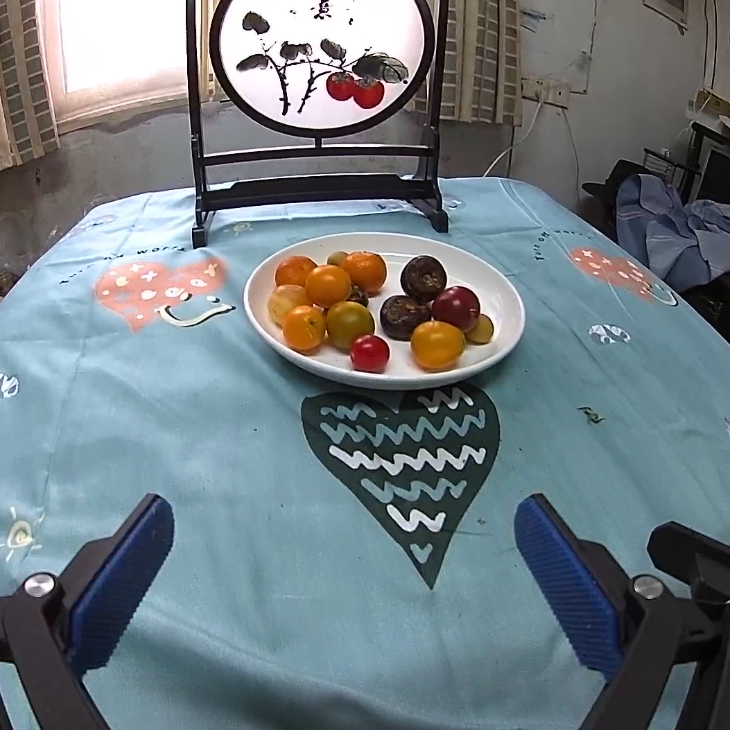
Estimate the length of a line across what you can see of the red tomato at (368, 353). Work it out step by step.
True size: about 3.2 cm
Edges: (348, 350), (389, 357)
Size in pixels = sqrt((389 - 348)^2 + (357 - 350)^2) = 42 px
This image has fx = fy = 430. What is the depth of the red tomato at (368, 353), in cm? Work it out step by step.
Depth = focal length * true size / size in pixels = 430 * 3.2 / 42 = 32.8 cm
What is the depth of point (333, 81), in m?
0.483
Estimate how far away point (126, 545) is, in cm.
8.3
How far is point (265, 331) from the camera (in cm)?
32.8
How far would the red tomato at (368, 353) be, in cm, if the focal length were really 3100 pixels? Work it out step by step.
Depth = focal length * true size / size in pixels = 3100 * 3.2 / 42 = 236.2 cm
